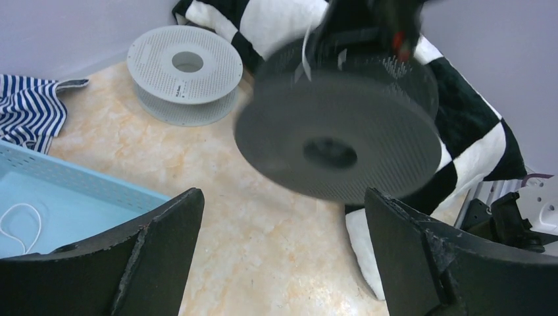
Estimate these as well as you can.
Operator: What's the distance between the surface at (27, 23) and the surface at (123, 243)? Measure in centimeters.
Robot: About 55.4 centimeters.
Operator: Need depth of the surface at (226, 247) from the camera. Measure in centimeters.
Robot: About 43.3 centimeters.
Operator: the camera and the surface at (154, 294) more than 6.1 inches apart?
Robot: No.
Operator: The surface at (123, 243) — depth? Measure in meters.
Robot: About 0.076 meters.
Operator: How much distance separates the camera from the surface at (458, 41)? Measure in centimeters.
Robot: About 64.8 centimeters.
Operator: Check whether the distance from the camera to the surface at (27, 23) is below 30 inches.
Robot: Yes.
